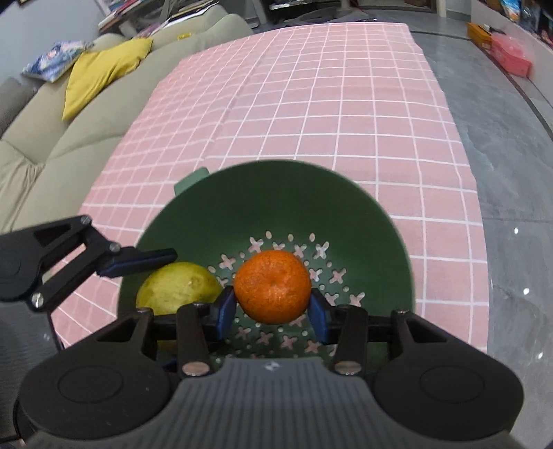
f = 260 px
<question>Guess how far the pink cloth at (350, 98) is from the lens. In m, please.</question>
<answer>Its depth is about 0.322 meters.</answer>
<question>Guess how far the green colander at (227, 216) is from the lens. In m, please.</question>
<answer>Its depth is about 0.212 meters.</answer>
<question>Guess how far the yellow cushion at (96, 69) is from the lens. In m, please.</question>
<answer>Its depth is about 0.782 meters.</answer>
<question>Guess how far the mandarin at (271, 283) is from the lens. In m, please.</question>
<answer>Its depth is about 0.128 meters.</answer>
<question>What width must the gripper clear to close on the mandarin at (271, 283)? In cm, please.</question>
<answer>Close to 3.9 centimeters.</answer>
